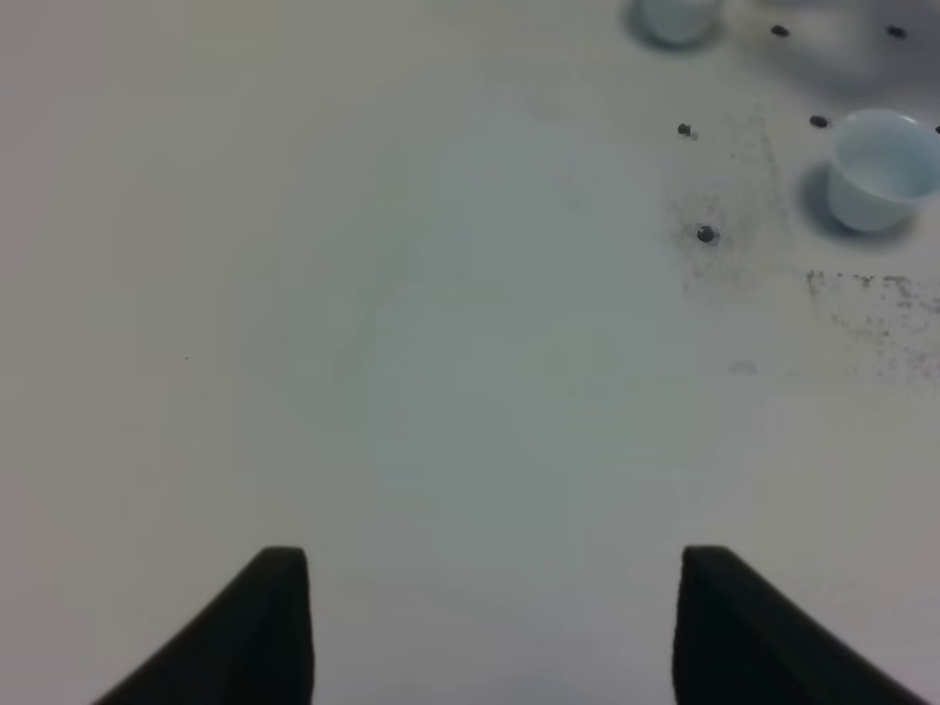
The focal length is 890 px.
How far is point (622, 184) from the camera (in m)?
0.47
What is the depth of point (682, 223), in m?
0.46
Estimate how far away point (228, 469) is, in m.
0.37
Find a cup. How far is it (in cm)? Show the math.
Position in the image: (886, 154)
Opposite edges: (883, 110), (883, 228)
Size in pixels = 228 − 110 = 118 px
True size ≈ 5.8 cm
Distance = focal length × true size ÷ size in pixels = 890 × 5.8 ÷ 118 = 43.7 cm
